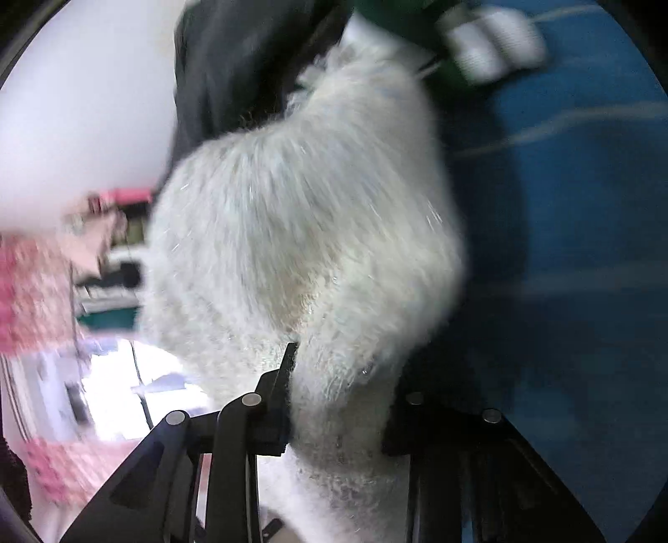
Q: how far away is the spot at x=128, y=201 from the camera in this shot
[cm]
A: about 131.6 centimetres
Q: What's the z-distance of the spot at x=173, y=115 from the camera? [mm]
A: about 972 millimetres
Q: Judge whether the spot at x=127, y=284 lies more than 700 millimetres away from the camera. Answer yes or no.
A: yes
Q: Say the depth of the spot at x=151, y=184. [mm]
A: about 1460 millimetres
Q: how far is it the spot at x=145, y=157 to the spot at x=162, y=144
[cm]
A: about 16.6 centimetres
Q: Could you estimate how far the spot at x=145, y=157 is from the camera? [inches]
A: about 45.9 inches
